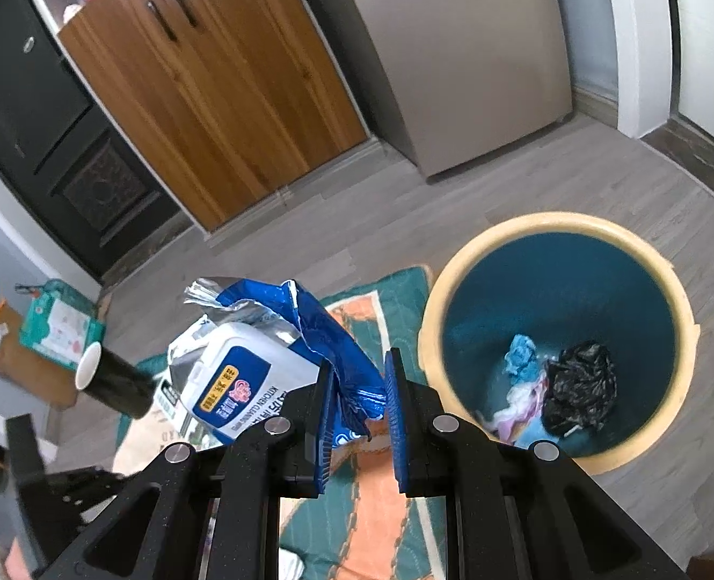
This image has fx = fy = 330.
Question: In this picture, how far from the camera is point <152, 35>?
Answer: About 51.2 cm

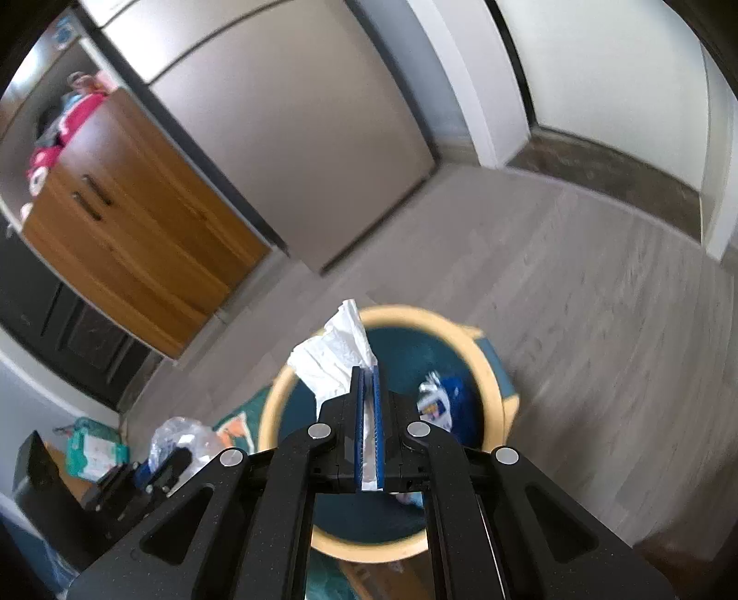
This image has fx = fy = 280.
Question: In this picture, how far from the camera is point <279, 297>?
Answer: About 91.3 cm

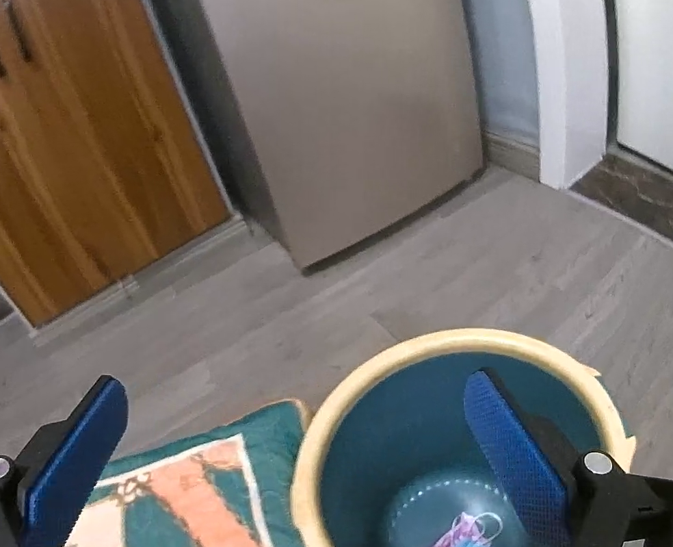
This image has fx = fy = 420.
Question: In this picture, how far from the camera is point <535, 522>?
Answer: About 7.0 cm

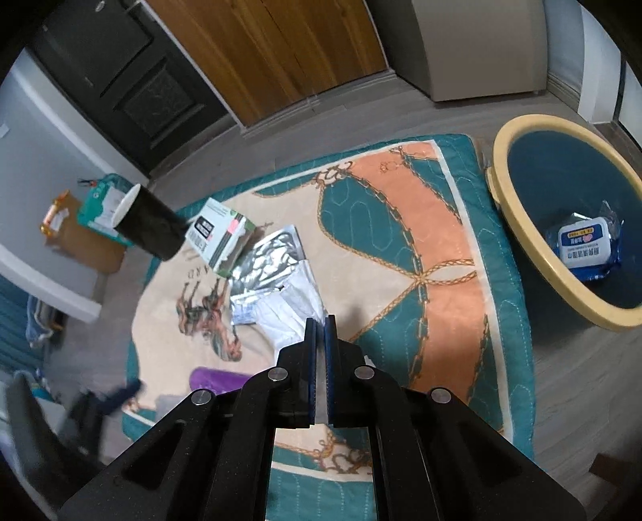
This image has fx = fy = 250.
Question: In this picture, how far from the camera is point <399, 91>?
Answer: About 70.6 cm

